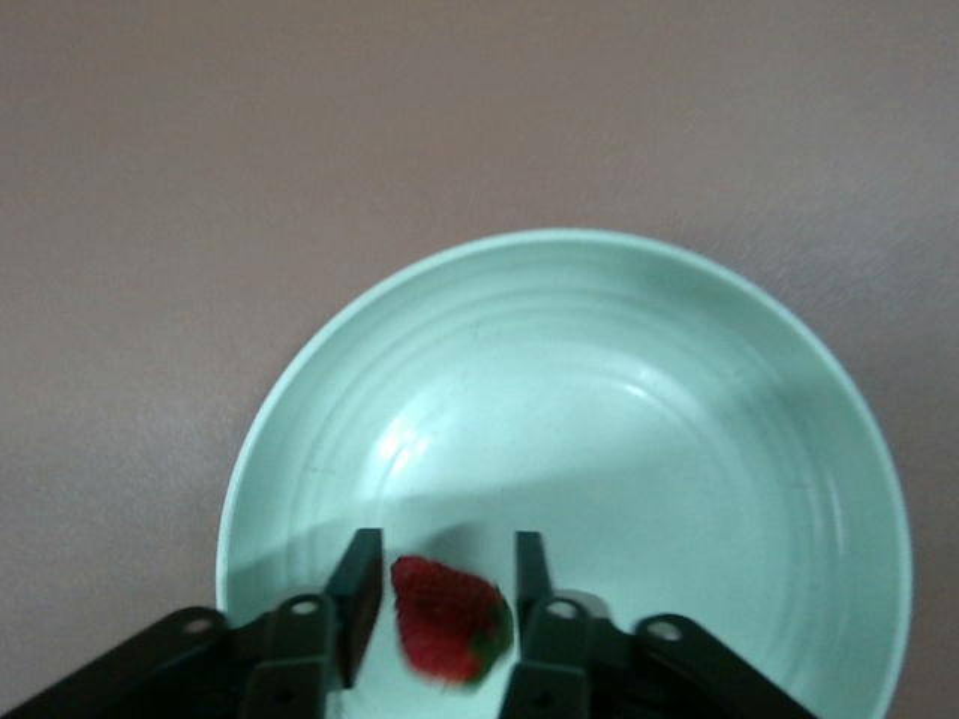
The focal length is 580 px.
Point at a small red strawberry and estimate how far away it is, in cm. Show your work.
Position in the image: (448, 620)
Endpoints: (447, 566), (462, 684)
Span in the image = sqrt((462 - 447)^2 + (684 - 566)^2) = 119 px
True span: about 2.8 cm
Depth = focal length * true span / span in the image = 580 * 2.8 / 119 = 13.6 cm
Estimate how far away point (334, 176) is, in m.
0.193
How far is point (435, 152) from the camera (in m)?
0.194
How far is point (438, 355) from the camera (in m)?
0.183
